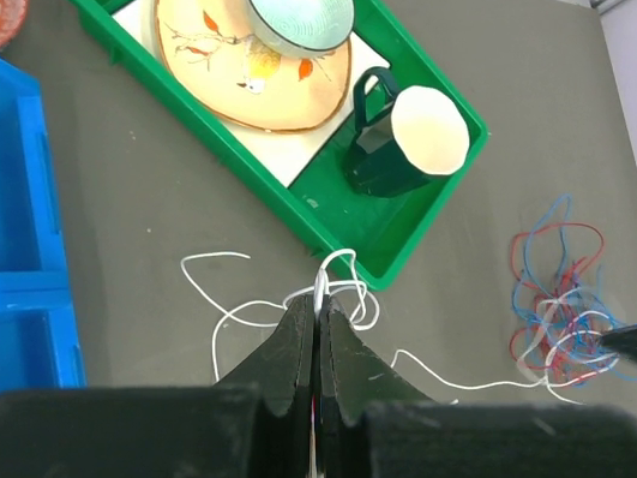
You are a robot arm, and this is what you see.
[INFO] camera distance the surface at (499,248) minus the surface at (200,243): 16.2 cm
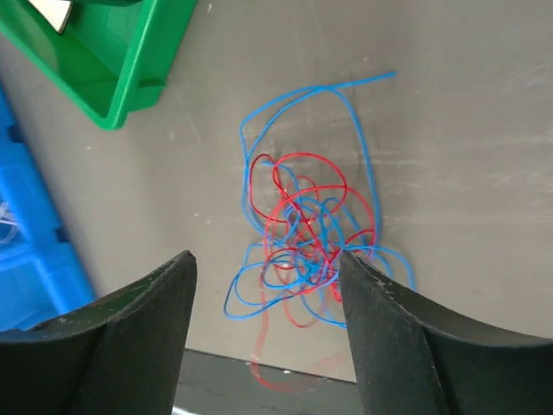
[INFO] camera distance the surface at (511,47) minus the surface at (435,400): 14.6 cm
